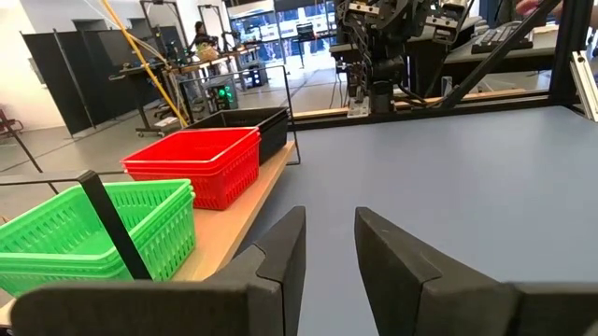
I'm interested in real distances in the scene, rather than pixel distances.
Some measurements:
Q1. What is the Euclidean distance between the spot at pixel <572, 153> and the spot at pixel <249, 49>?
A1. about 185.7 inches

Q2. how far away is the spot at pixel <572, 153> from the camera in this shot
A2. about 17.4 inches

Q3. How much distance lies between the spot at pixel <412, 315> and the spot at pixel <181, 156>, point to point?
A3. about 17.1 inches

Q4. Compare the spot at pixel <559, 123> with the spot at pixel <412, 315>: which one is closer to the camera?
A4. the spot at pixel <412, 315>

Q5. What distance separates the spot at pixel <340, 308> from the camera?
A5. about 10.6 inches

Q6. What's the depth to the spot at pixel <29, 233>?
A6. about 10.8 inches

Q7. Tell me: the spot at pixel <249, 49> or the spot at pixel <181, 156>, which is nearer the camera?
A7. the spot at pixel <181, 156>

